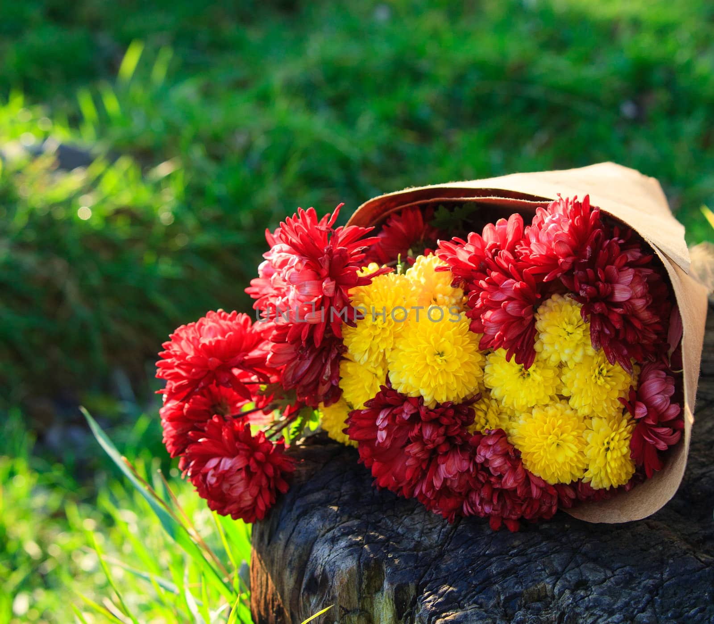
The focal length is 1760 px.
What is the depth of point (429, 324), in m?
0.854
